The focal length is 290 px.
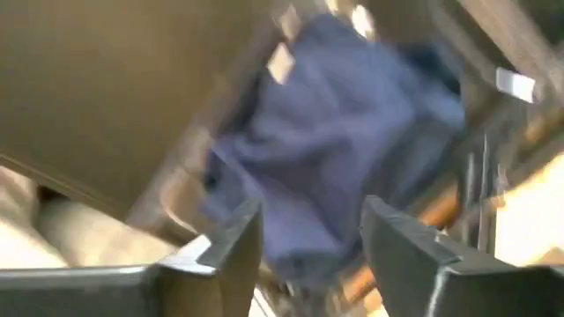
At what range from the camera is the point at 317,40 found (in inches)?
8.30

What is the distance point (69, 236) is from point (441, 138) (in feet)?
1.13

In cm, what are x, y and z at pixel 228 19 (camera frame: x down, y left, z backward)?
(-10.0, 4.1, -20.4)

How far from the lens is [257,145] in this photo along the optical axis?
23.0 centimetres

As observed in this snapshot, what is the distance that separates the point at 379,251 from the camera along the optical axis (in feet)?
0.29

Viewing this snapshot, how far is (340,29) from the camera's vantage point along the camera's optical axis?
0.684 feet

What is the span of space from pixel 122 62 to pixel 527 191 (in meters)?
0.37

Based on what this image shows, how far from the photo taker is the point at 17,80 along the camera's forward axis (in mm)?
209

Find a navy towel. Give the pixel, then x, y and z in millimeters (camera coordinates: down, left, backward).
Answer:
(335, 132), at (-21, -38, -217)

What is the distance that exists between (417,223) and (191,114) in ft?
0.64

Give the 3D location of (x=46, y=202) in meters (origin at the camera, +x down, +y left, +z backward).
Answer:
(0.040, 0.224, -0.265)

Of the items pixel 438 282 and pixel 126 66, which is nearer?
pixel 438 282

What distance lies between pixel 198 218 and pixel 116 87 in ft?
0.43

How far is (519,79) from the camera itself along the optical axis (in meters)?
0.24

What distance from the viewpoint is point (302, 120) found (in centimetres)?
22.0

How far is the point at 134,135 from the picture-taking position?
0.23 m

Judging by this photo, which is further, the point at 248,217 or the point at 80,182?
the point at 80,182

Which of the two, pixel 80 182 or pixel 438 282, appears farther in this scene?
pixel 80 182
